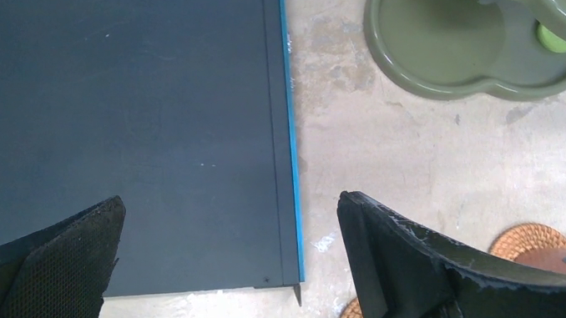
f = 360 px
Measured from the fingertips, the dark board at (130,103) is 0.223 metres away.
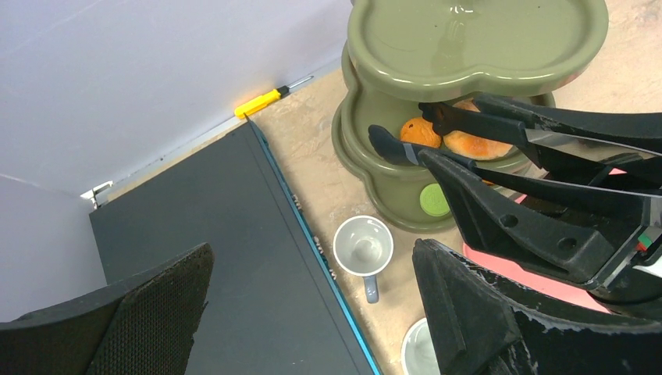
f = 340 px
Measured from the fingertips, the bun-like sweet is 0.176 metres away.
